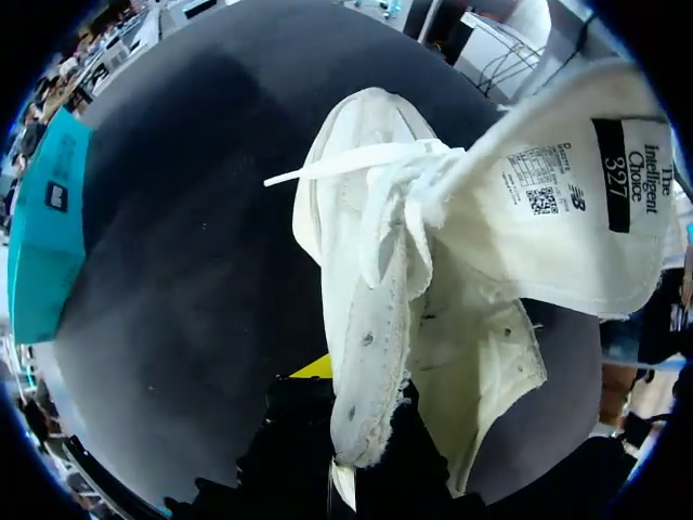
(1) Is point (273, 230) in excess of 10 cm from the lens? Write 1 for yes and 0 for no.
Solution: 1
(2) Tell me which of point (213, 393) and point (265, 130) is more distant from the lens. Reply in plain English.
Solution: Point (265, 130) is further.
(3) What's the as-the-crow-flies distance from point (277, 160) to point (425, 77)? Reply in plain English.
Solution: approx 24.8 cm
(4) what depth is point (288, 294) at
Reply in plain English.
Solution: About 18.8 cm from the camera.
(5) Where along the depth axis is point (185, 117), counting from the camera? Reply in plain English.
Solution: 20.1 cm, roughly.
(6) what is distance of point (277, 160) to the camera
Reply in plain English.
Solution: About 20.1 cm.
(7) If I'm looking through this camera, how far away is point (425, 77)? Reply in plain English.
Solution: 23.0 cm.
